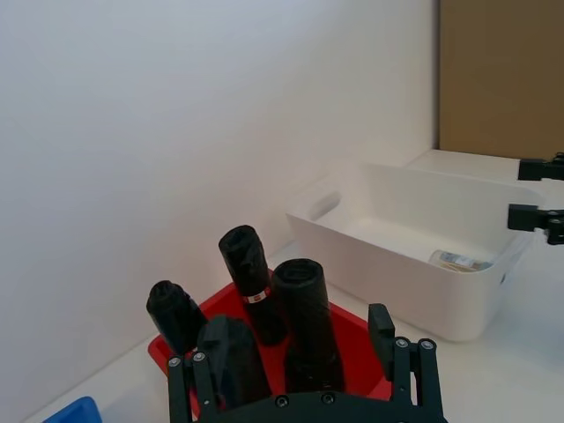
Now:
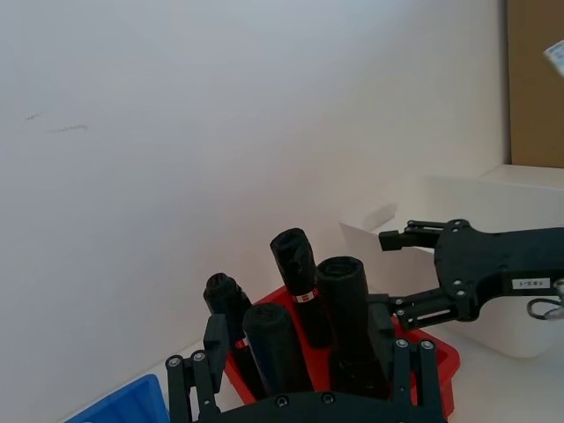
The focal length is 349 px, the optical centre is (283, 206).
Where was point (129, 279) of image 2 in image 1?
[52, 288]
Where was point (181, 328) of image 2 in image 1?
[116, 334]
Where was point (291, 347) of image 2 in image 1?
[253, 365]
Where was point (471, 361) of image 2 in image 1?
hidden
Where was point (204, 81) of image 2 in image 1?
[135, 57]
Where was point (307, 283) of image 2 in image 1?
[260, 283]
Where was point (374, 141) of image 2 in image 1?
[318, 127]
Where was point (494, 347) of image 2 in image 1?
[438, 333]
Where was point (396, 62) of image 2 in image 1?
[340, 45]
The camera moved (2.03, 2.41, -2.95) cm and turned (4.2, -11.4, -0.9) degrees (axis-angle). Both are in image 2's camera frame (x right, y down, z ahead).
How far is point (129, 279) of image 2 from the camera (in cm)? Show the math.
Same point in image 1: (52, 288)
Lens distortion: small
With the camera's turn undone = (52, 288) rotated by (-4.2, 11.4, 0.9) degrees = (137, 303)
Disparity in y = 303 - 279 = 24 px
Pixels from centre = 303 - 206 = 97 px
Depth = (focal length * move down - pixels from centre * move ahead) / disparity = (349 * 2.41 - 97 * (-2.95)) / 24 = (841.09 - (-286.15)) / 24 = 1127.24 / 24 = 47.0 cm
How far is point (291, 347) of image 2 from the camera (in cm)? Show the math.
Same point in image 1: (253, 365)
Lens distortion: small
With the camera's turn undone = (253, 365) rotated by (-4.2, 11.4, 0.9) degrees = (320, 397)
Disparity in y = 397 - 347 = 50 px
Pixels from centre = 397 - 206 = 191 px
Depth = (focal length * move down - pixels from centre * move ahead) / disparity = (349 * 2.41 - 191 * (-2.95)) / 50 = (841.09 - (-563.45)) / 50 = 1404.54 / 50 = 28.1 cm
